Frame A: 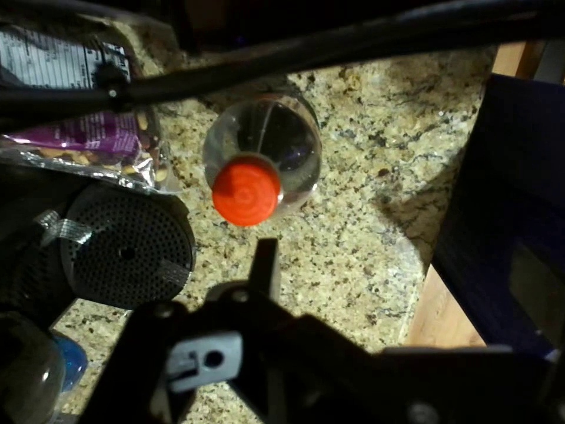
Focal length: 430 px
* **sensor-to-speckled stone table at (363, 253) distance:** 439 mm
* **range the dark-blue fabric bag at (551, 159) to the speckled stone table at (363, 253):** 192 mm
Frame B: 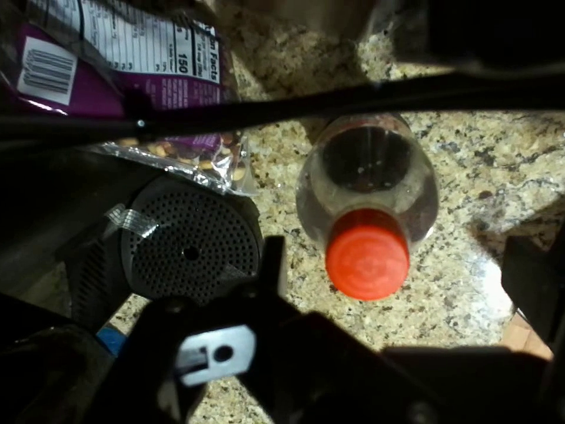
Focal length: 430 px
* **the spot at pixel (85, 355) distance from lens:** 210 mm
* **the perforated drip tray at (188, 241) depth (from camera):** 358 mm
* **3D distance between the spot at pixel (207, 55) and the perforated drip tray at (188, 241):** 145 mm
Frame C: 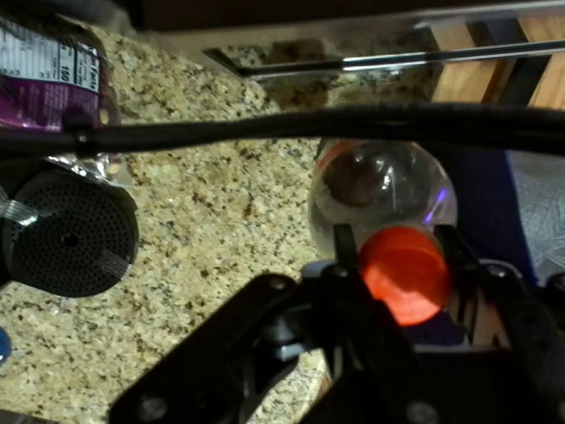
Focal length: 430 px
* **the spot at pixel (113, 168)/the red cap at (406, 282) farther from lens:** the spot at pixel (113, 168)
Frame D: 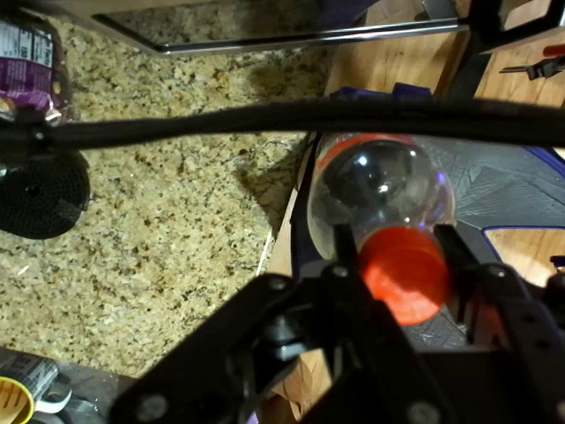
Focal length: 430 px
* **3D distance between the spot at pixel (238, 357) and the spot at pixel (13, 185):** 534 mm
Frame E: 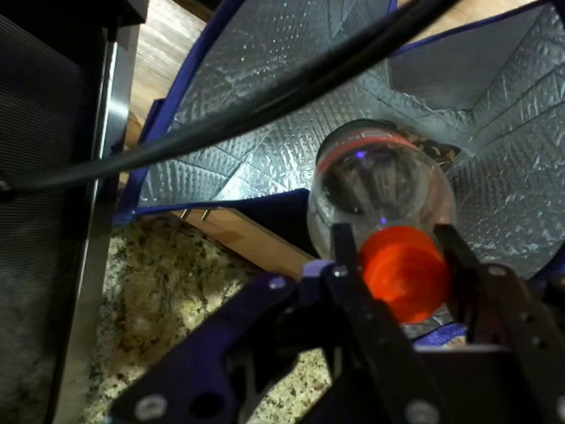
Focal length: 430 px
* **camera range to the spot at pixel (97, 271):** 418 mm
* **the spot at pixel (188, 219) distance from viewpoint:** 458 mm
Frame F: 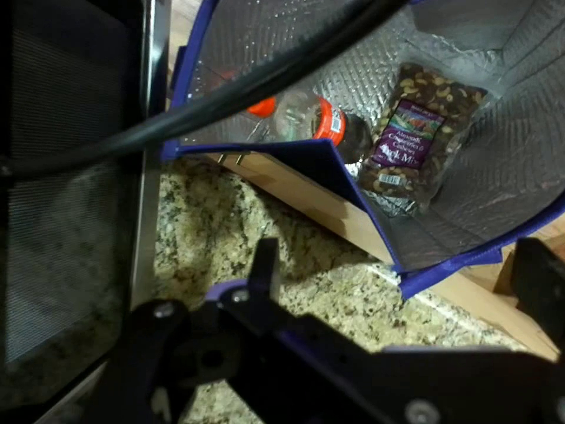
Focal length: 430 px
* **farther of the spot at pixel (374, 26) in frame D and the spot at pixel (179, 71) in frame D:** the spot at pixel (179, 71) in frame D
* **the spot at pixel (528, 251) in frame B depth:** 142 mm
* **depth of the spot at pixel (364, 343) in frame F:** 493 mm
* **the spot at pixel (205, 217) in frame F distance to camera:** 500 mm
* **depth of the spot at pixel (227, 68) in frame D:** 554 mm
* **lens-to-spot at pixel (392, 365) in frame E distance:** 81 mm
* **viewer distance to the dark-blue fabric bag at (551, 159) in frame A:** 354 mm
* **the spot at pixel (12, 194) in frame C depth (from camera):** 404 mm
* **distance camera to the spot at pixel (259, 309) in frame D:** 110 mm
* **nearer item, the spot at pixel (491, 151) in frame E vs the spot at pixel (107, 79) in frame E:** the spot at pixel (107, 79) in frame E
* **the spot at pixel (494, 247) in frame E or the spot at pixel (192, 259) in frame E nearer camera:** the spot at pixel (494, 247) in frame E
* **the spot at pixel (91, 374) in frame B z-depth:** 207 mm
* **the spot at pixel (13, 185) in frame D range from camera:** 532 mm
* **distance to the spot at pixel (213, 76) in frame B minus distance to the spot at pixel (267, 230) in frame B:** -84 mm
